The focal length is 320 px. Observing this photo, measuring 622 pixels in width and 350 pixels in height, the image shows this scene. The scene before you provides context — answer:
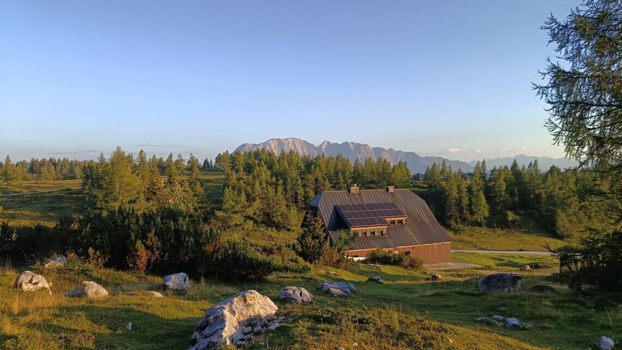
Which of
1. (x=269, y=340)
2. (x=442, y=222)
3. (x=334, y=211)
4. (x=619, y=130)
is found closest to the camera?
(x=269, y=340)

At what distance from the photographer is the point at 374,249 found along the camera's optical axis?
124 ft

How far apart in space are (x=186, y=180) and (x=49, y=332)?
71.0 m

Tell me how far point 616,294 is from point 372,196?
34.7 metres

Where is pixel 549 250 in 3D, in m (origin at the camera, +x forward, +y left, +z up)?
(13.10, -9.74, -3.10)

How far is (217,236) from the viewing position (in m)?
15.9

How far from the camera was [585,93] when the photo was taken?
11148mm

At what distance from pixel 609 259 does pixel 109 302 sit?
1627cm

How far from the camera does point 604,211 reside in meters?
11.8

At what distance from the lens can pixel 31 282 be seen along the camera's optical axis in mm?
9602

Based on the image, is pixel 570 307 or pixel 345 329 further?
pixel 570 307

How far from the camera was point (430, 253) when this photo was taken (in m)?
42.3

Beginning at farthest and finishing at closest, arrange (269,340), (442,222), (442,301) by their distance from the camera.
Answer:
(442,222) → (442,301) → (269,340)

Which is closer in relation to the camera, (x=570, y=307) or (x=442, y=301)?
(x=570, y=307)

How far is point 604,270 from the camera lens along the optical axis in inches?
452

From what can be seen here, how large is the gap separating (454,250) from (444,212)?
24.8m

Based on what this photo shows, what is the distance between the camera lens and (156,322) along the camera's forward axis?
7793 mm

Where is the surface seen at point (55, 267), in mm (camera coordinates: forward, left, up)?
(11961, 9523, -3463)

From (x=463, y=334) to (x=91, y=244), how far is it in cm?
1451

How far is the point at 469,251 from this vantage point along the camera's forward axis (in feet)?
181

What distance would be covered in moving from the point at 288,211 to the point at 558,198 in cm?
6077

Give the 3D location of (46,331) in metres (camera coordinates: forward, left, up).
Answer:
(6.21, 5.13, -3.03)

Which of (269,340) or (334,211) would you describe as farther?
(334,211)
